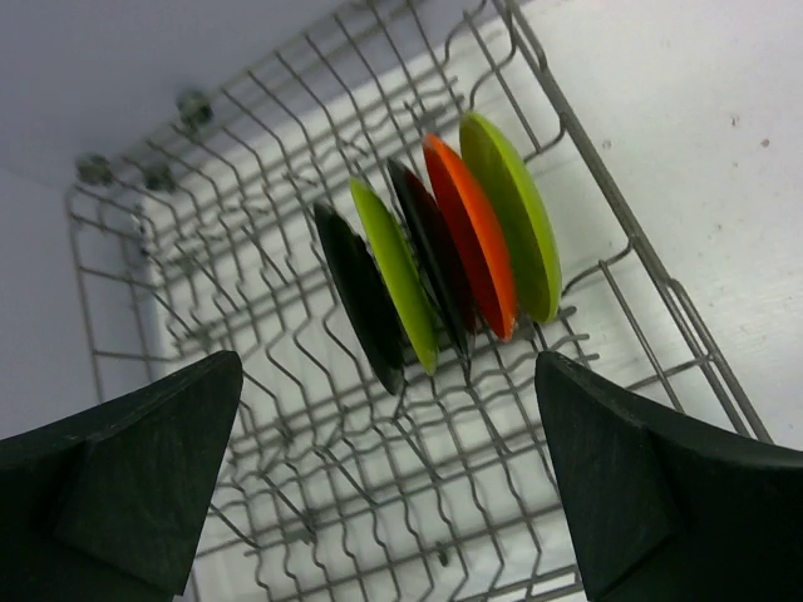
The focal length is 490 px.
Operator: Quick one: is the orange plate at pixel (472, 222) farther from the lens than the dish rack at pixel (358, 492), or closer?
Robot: closer
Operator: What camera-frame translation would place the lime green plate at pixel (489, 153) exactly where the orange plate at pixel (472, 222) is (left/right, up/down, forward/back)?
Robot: left 0.014 m; down 0.045 m; back 0.025 m
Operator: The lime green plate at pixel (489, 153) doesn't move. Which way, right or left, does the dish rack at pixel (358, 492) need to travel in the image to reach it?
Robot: right
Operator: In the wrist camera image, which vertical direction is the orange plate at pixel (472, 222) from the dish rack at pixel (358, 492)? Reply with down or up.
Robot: up
